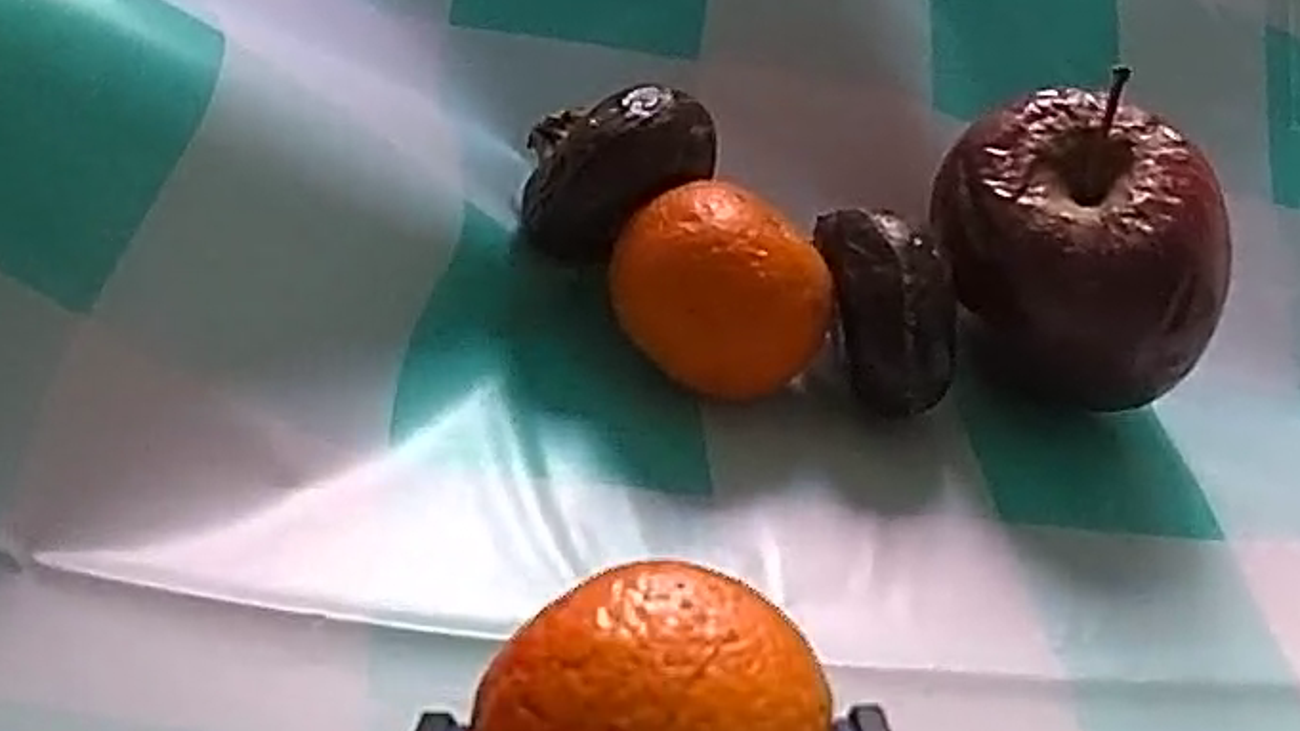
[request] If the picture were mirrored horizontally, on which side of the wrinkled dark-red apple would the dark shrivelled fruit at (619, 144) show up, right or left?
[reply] right
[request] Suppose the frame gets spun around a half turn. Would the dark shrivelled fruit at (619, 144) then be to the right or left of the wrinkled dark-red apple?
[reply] right
